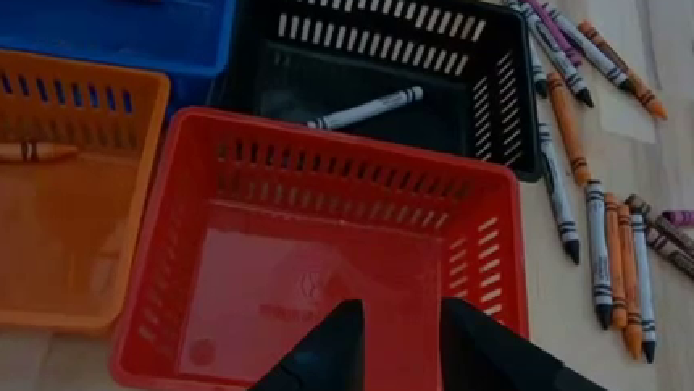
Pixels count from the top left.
### Which one is more in the foreground, the point at (370,94) or the red basket at (315,267)?
red basket at (315,267)

### Less than 53 centimeters from the camera: is that where the point at (202,336) is? Answer yes or no.
yes

### Find the depth of the point at (244,89). (in centimetres) A rough figure will do. Just the number.
28

### Kindly provide the distance between the red basket at (315,267) and the point at (370,94). (in centimetres) A rough figure will do. Just the number.
12

